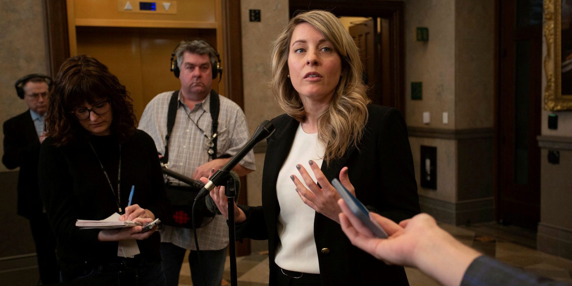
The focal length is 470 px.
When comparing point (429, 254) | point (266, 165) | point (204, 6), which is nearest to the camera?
point (429, 254)

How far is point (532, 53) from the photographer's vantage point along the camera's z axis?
15.9 ft

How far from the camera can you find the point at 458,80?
5137 millimetres

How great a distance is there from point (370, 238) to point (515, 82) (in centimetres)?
492

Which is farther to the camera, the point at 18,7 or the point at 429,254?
the point at 18,7

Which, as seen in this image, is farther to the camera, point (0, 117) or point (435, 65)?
point (435, 65)

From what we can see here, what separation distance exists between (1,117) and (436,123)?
433 cm

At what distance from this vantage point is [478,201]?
529 centimetres

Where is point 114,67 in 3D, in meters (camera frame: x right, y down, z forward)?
(-1.60, -0.70, 4.37)

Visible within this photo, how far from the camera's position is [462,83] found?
5.16 m

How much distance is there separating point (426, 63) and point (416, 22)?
0.51 metres

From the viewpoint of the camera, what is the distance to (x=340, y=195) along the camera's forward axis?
0.83 meters

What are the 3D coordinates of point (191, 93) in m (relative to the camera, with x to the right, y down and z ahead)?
(-0.52, -0.28, 2.58)

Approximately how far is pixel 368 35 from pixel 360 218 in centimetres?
550

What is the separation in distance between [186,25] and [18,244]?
7.51ft

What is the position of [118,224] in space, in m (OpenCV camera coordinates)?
(-0.57, 0.28, 1.61)

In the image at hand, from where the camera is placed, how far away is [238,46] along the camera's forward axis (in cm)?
423

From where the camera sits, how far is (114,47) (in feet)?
14.3

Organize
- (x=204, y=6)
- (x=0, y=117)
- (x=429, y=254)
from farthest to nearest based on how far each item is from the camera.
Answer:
1. (x=204, y=6)
2. (x=0, y=117)
3. (x=429, y=254)

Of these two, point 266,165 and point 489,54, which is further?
point 489,54

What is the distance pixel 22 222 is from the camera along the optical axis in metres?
3.63

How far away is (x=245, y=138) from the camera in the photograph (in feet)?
8.60

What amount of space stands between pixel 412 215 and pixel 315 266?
1.06 feet
